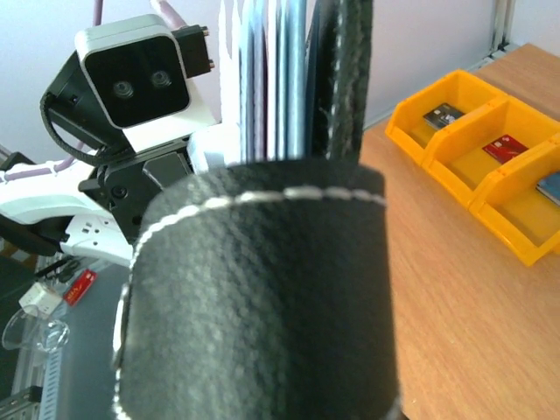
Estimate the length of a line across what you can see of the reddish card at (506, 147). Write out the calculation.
Physical span ≈ 5.2 cm
Endpoints: (491, 156), (517, 141)
Span in the image = sqrt((517 - 491)^2 + (156 - 141)^2) = 30 px
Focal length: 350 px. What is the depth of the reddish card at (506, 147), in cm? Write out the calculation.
Distance = focal length * physical span / span in the image = 350 * 5.2 / 30 = 60.7 cm
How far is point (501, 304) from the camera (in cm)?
48.6
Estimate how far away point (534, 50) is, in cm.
72.0
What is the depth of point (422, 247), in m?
0.575
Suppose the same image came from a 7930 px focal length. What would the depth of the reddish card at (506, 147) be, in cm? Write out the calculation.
Distance = focal length * physical span / span in the image = 7930 * 5.2 / 30 = 1374.5 cm
